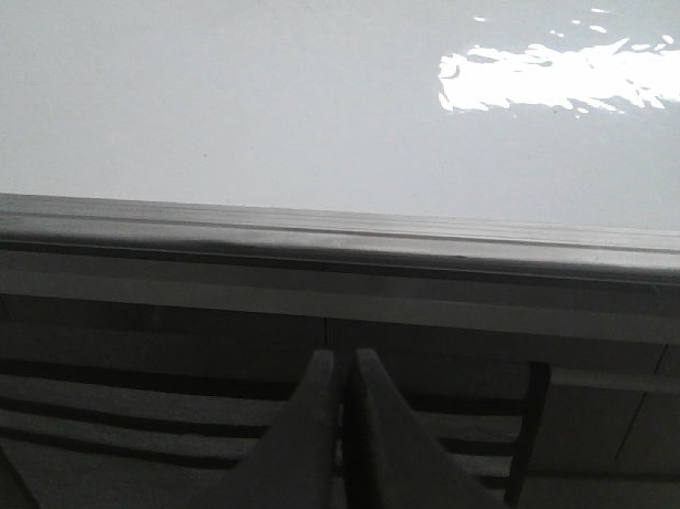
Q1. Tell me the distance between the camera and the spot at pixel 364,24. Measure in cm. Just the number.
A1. 25.9

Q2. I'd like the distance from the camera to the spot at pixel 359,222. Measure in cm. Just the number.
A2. 24.4

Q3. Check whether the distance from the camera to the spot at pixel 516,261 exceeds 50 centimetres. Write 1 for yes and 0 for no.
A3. 0

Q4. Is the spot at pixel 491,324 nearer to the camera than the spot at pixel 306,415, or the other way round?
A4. spot at pixel 306,415

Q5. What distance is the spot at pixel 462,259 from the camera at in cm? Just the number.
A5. 23.2

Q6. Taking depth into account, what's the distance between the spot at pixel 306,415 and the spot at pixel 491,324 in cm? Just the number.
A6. 19.6

